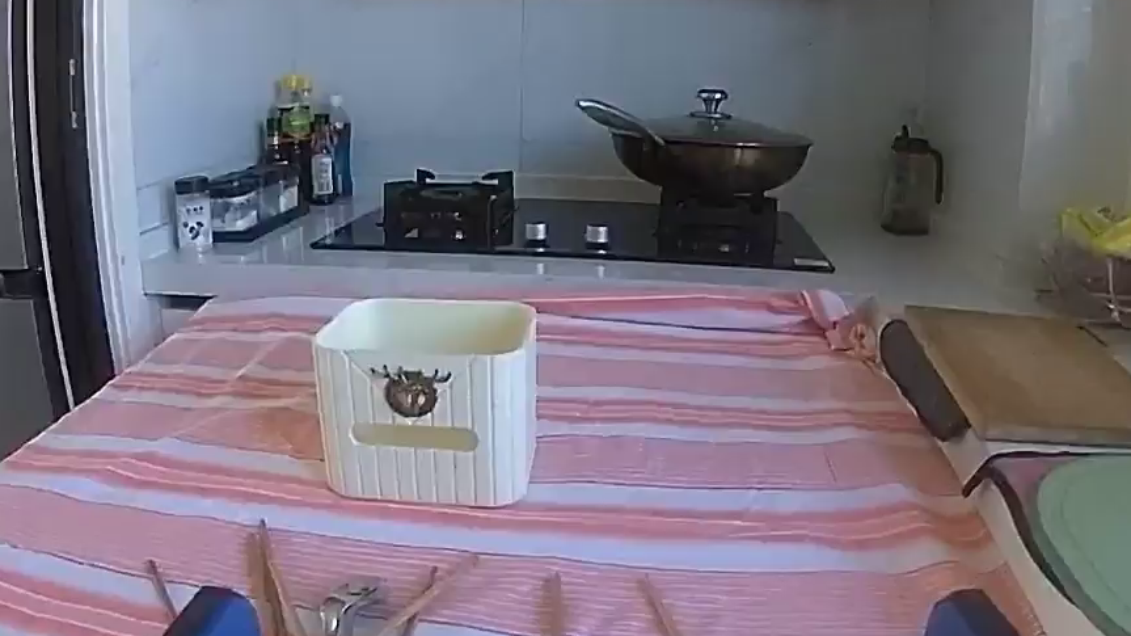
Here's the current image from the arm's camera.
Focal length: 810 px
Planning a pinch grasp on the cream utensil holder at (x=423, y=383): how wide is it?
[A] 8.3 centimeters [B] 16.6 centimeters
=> B
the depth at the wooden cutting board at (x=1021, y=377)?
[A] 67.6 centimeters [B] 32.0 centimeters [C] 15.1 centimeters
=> A
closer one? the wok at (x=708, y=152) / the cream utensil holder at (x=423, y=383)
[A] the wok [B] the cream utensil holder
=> B
